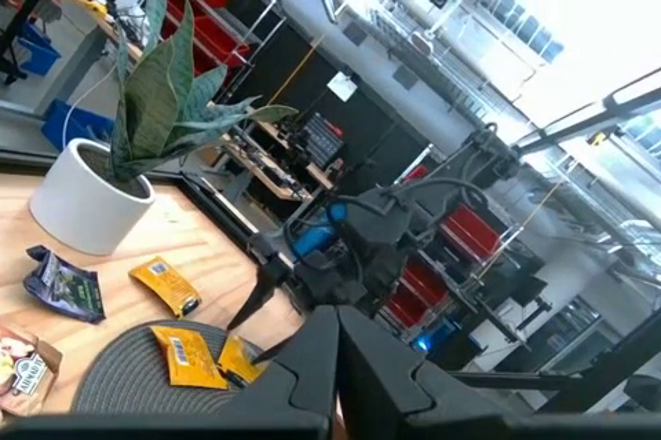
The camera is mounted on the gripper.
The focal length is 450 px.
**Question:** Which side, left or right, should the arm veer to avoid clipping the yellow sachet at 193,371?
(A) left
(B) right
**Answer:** (B) right

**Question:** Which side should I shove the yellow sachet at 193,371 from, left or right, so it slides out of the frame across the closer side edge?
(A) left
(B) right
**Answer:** (B) right

